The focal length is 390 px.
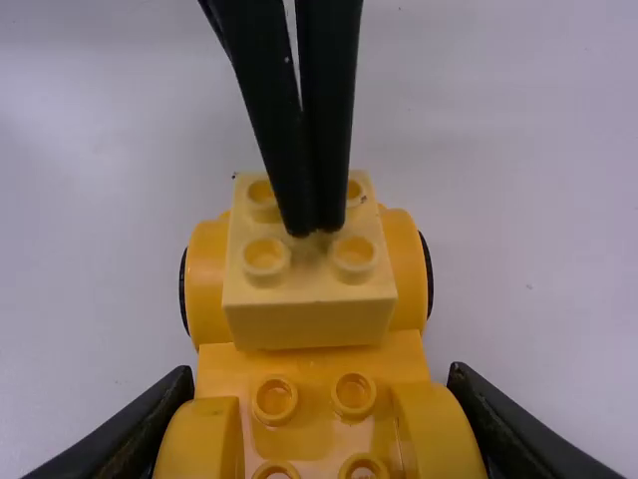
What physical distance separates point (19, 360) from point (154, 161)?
8.5 cm

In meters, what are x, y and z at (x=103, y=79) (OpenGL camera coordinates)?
(-0.110, 0.083, -0.196)

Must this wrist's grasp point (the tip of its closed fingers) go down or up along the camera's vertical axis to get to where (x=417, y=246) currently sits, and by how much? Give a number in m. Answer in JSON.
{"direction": "up", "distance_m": 0.034}

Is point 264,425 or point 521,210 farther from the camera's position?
point 521,210

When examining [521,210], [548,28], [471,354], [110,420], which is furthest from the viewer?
[548,28]

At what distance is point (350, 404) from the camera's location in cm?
7.8

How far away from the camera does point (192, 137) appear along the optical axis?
0.546 feet

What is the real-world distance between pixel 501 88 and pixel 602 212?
3.04 inches

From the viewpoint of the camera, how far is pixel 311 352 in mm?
84

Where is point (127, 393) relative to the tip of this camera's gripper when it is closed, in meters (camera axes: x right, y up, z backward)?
(-0.053, -0.005, -0.009)

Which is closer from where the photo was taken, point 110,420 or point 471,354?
point 110,420

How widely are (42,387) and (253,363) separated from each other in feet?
0.220

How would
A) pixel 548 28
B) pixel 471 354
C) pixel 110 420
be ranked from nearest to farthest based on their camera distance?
pixel 110 420 → pixel 471 354 → pixel 548 28

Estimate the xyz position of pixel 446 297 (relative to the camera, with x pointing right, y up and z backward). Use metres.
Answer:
(0.038, -0.016, -0.119)

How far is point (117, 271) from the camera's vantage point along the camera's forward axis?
127 mm

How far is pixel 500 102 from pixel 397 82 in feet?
0.157

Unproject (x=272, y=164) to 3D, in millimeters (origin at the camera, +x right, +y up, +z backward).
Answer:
(-7, 12, -61)

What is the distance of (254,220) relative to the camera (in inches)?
3.15

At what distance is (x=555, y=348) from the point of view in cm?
10.8

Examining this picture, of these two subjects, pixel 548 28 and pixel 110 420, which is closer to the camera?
pixel 110 420

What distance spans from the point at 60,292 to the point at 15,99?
0.125 metres

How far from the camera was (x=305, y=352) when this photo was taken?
84 millimetres

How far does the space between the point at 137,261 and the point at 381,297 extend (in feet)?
0.306

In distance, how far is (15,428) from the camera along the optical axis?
10.0 cm

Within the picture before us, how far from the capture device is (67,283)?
0.125m

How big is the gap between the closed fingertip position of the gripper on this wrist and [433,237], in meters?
0.065

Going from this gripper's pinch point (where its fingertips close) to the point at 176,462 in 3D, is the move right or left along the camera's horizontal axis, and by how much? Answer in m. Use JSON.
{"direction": "left", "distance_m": 0.025}
